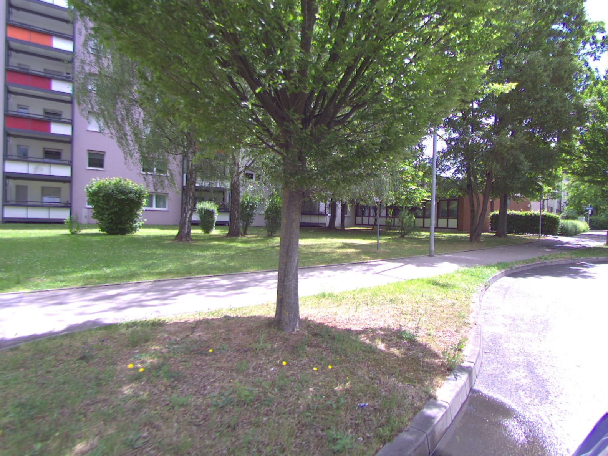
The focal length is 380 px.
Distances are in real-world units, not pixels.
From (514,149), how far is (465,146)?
1922mm

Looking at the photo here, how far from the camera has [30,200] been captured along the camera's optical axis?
27.8 metres

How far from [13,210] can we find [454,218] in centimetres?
3161

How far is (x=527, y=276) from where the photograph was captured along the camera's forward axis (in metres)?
10.3

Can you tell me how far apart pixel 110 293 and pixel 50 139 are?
25.9 meters

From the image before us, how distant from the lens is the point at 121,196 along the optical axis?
19.0m

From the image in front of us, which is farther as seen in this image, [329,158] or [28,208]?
[28,208]

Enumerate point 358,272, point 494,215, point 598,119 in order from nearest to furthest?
point 358,272 → point 598,119 → point 494,215

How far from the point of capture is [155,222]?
31.2 meters

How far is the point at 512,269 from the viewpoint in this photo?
11.1 metres

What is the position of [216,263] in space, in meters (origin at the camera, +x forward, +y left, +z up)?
(10.29, 2.35, -0.91)

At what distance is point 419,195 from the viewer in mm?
28220

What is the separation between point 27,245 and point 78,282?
8068 millimetres

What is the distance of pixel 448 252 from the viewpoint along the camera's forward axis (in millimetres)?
14305

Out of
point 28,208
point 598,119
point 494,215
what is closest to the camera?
point 598,119

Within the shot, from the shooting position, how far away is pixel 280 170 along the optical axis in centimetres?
381

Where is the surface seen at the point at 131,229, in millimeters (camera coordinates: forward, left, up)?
(20506, 9162, -68)

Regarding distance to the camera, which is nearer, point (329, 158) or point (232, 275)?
point (329, 158)

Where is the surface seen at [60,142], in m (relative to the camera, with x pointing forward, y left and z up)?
(27.54, 17.39, 5.89)

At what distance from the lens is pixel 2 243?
1378 centimetres

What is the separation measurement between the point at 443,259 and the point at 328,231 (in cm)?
1478

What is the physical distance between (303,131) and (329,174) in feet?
1.59

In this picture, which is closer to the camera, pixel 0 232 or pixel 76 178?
pixel 0 232
